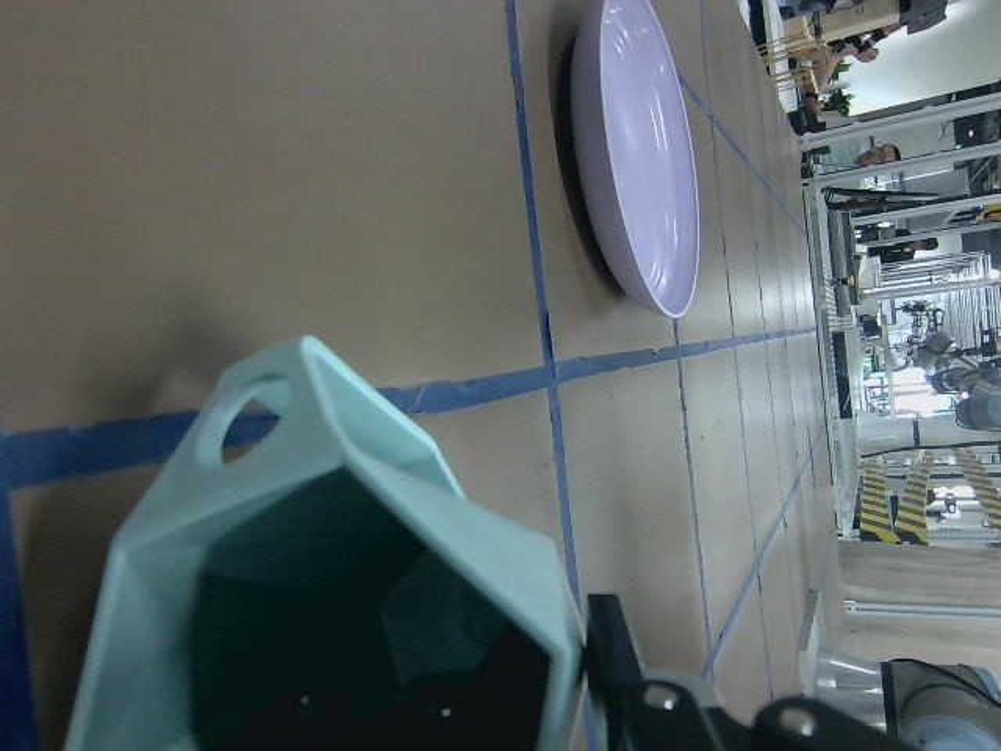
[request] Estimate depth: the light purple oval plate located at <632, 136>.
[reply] 18.7in
